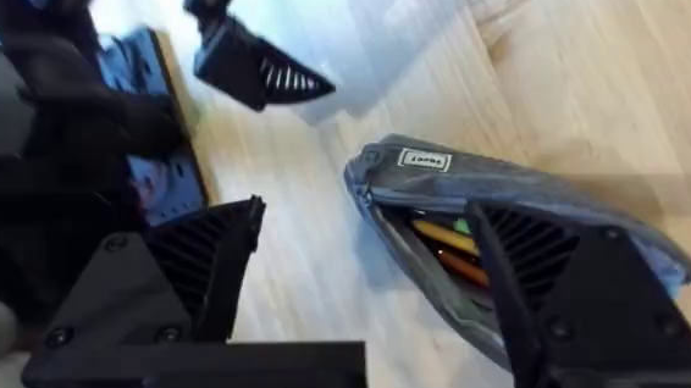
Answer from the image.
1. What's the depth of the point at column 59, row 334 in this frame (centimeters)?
11.6 centimeters
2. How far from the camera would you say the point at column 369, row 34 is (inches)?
15.1 inches
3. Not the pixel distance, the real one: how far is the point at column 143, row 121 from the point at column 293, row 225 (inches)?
6.5 inches
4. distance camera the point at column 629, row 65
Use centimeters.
31.7 centimeters
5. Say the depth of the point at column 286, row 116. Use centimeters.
41.4 centimeters
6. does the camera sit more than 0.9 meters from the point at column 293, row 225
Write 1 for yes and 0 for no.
0
